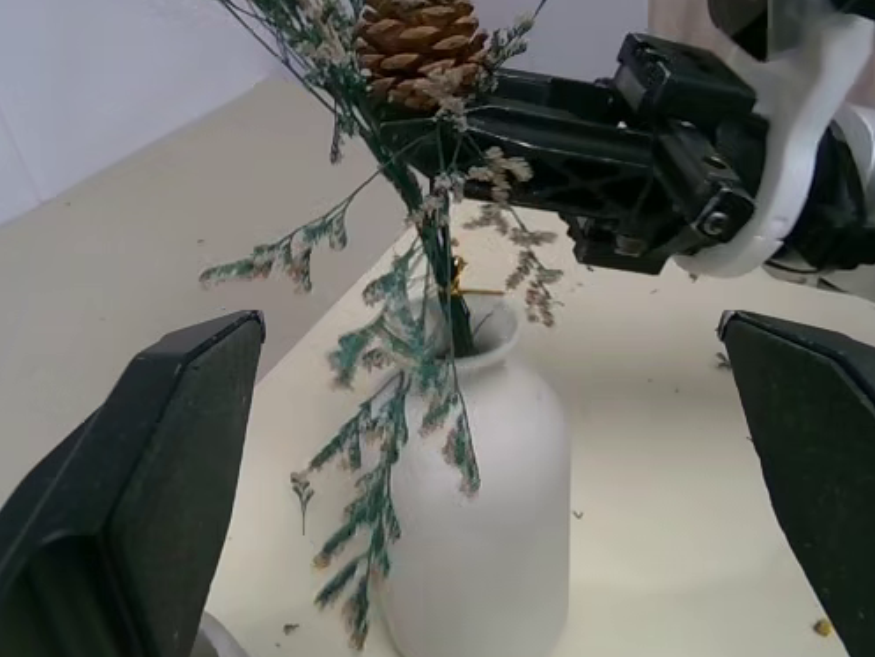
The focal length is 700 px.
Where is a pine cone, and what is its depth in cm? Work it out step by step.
Pixel: (419, 36)
Endpoints: (359, 59), (472, 14)
Span in the image = √((472 - 359)² + (59 - 14)²) = 122 px
Physical span ≈ 3.0 cm
Distance = focal length × physical span / span in the image = 700 × 3.0 / 122 = 17.2 cm
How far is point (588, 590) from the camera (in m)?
0.287
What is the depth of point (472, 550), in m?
0.220
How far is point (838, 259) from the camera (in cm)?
21.7
